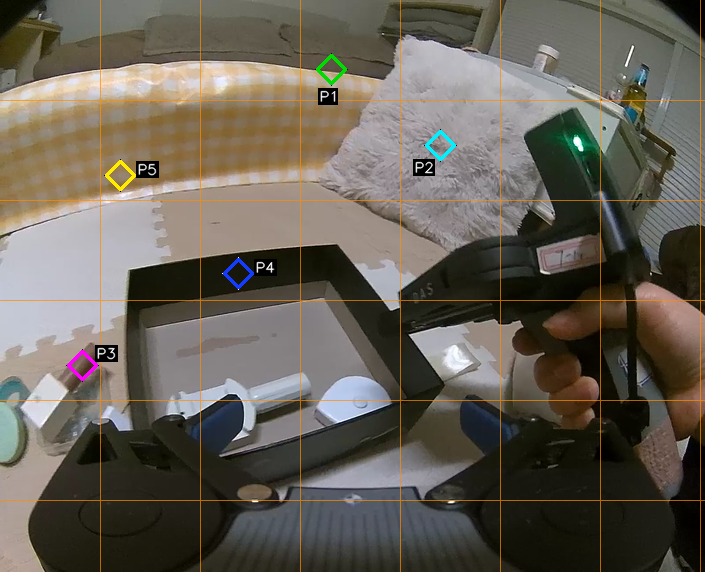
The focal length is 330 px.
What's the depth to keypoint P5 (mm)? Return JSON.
{"estimate_mm": 388}

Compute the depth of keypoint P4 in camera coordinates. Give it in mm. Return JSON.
{"estimate_mm": 280}

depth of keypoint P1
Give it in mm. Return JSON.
{"estimate_mm": 1341}

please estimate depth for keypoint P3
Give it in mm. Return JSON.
{"estimate_mm": 187}

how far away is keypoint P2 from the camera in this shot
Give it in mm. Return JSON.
{"estimate_mm": 446}

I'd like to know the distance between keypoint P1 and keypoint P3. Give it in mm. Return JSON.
{"estimate_mm": 1773}

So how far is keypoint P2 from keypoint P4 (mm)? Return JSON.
{"estimate_mm": 372}

